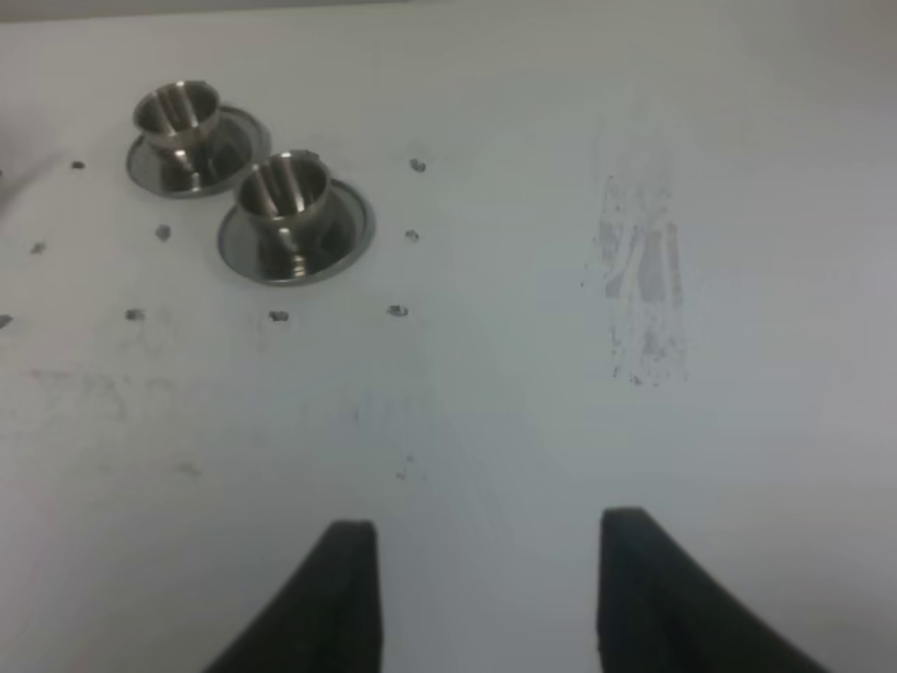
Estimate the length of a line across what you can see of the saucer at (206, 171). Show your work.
Actual size ~ 9.7 cm
Opposite edges: (134, 181), (267, 133)
Size in pixels = sqrt((267 - 134)**2 + (181 - 133)**2) = 141 px
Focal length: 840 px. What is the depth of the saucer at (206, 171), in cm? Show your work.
Distance from the camera = focal length * actual size / size in pixels = 840 * 9.7 / 141 = 57.8 cm
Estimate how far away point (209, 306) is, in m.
0.506
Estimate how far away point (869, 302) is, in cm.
45.8
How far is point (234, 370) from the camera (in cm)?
47.2
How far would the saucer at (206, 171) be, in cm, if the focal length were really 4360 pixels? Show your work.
Distance from the camera = focal length * actual size / size in pixels = 4360 * 9.7 / 141 = 299.9 cm
